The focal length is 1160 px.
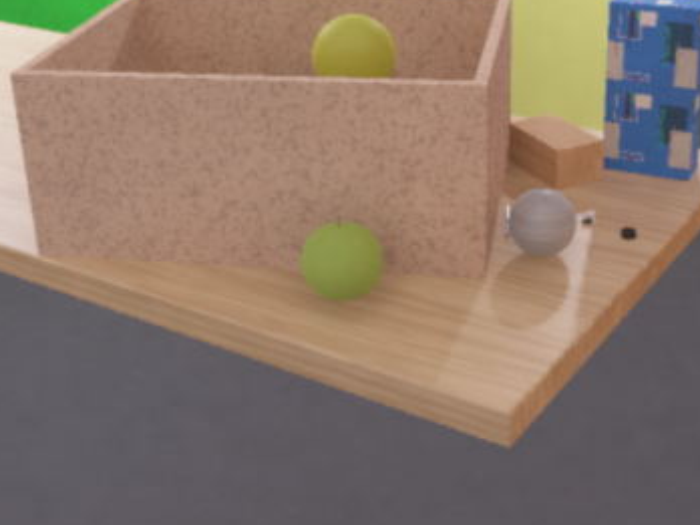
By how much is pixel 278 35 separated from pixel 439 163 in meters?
0.36

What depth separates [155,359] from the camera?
247.7cm

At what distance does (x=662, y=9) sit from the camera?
106.4cm

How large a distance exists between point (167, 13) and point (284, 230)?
1.198 ft

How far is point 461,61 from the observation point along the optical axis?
118.5 cm

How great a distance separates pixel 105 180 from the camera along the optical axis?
996 mm

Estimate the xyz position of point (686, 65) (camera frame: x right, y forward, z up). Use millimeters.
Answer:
(318, 1076, 186)

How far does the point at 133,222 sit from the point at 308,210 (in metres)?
0.16

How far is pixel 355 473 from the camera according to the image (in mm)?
2106

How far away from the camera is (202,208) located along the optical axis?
38.99 inches

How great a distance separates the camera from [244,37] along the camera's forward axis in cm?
121.9

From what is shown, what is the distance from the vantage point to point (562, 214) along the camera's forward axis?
38.06 inches

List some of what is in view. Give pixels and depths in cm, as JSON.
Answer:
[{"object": "block", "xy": [556, 151], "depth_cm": 110.6}, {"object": "ball", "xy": [542, 222], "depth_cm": 96.4}, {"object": "box", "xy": [654, 83], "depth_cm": 109.9}]

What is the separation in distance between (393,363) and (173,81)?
0.964 ft

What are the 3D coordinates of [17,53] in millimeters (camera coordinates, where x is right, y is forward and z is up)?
(-468, 1615, 294)
